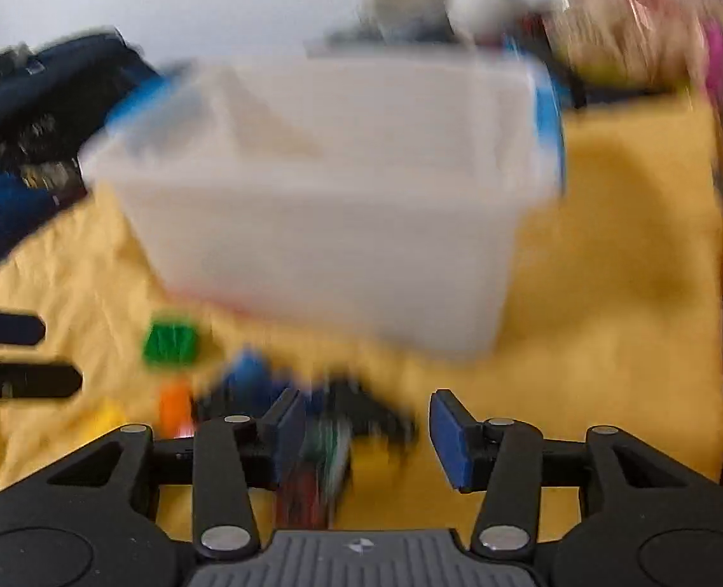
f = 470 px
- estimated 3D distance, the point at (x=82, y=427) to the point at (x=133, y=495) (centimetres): 26.1
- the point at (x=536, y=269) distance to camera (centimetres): 33.9
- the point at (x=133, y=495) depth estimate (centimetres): 6.4
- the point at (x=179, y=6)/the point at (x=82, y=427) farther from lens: point at (x=179, y=6)
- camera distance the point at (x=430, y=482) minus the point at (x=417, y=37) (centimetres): -38.9
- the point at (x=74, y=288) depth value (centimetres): 37.2
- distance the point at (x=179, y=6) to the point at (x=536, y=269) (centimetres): 108.0
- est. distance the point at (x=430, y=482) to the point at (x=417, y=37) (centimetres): 61.6
